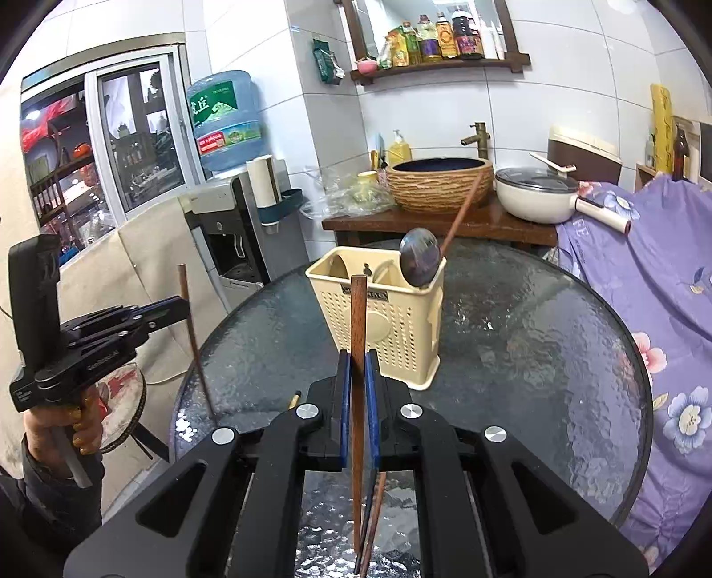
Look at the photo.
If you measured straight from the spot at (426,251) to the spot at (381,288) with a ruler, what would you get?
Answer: 60 mm
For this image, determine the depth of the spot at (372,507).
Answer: 208 mm
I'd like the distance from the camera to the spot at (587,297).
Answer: 383 mm
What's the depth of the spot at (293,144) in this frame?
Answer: 927 mm
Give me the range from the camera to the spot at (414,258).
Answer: 218 mm
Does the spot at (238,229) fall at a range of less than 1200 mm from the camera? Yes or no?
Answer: yes
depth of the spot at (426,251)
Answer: 220 mm
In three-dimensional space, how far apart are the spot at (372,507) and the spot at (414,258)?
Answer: 246 mm
